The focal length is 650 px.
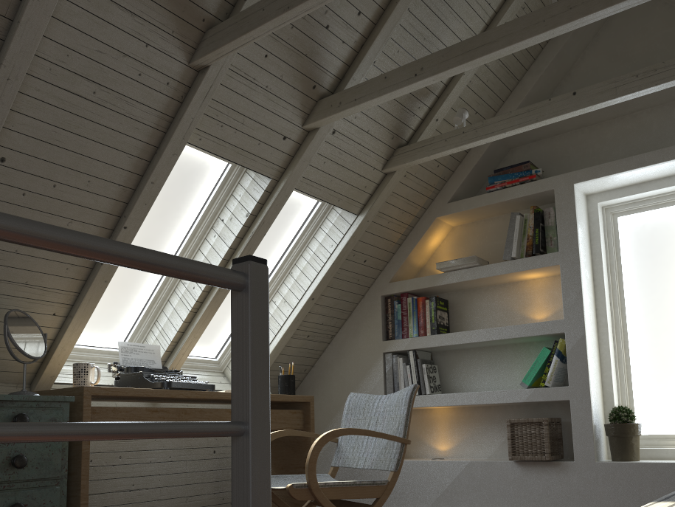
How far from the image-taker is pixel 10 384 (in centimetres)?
264

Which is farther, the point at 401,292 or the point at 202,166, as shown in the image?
the point at 401,292

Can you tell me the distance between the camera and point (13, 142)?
2.12m

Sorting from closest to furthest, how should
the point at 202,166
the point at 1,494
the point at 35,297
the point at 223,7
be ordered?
the point at 1,494, the point at 223,7, the point at 35,297, the point at 202,166

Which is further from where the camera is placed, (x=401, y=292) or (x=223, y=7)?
(x=401, y=292)

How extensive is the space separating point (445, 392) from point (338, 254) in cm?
101

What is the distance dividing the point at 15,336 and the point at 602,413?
257cm

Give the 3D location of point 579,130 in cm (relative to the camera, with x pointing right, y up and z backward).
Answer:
(125, 63, -346)

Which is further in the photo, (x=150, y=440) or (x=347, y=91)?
(x=150, y=440)

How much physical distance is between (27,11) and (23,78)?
211 mm

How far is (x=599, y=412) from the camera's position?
3.00 metres

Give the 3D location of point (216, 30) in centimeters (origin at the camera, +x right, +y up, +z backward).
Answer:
(-40, 73, -227)

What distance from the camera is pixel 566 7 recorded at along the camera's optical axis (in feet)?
7.14

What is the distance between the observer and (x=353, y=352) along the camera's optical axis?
379cm

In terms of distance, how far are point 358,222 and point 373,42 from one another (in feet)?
3.04

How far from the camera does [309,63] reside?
2636mm

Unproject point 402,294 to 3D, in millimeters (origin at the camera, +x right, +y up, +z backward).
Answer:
(370, -236, -3695)

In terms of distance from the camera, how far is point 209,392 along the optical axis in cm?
278

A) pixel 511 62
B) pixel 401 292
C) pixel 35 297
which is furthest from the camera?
pixel 401 292

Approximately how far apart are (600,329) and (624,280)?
12.6 inches

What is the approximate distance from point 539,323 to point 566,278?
249 millimetres

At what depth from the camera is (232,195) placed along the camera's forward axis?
3.00 meters

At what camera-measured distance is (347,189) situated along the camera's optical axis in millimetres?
3190
